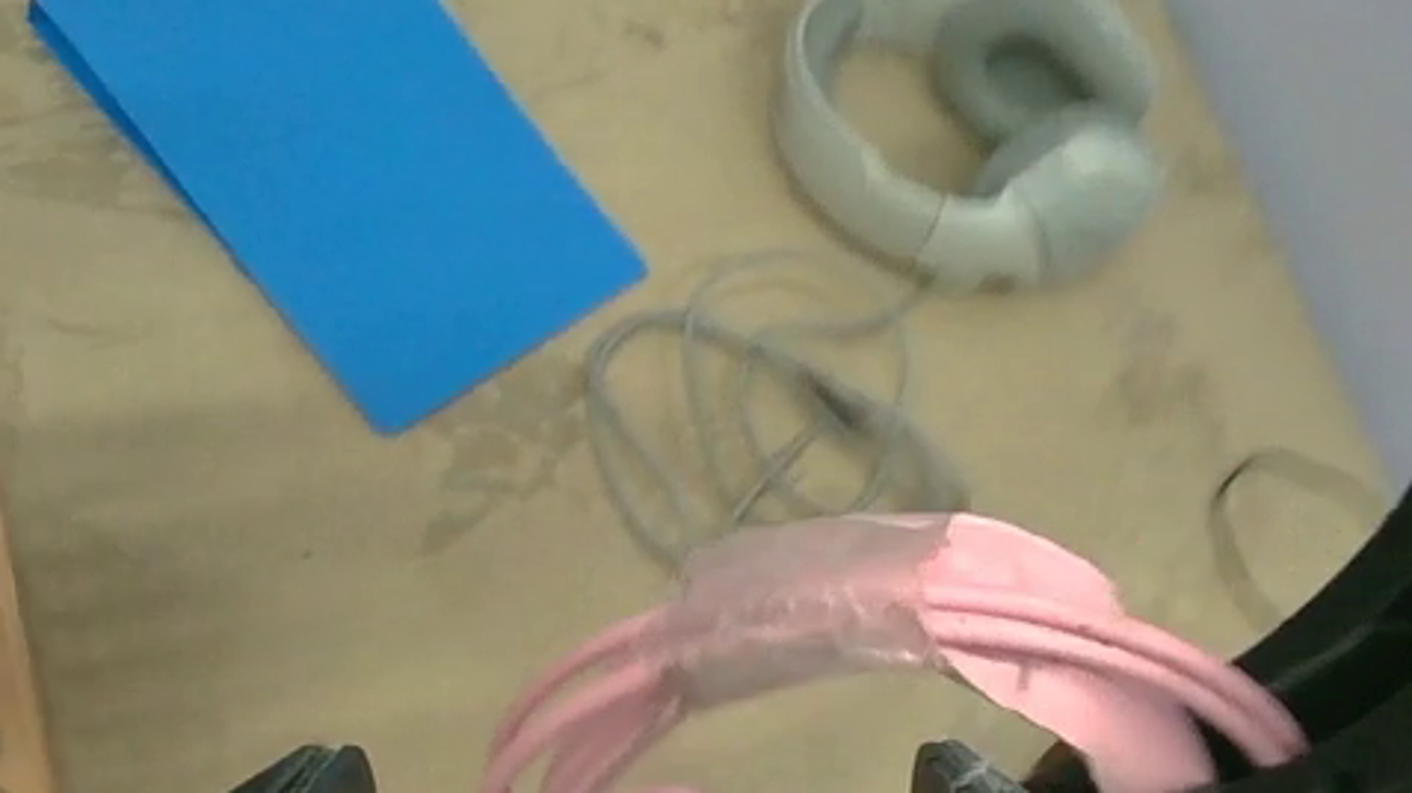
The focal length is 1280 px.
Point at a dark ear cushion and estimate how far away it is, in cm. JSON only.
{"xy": [1040, 54], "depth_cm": 67.2}
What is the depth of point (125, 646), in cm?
44.1
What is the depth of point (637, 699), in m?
0.244
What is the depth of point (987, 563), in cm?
23.2
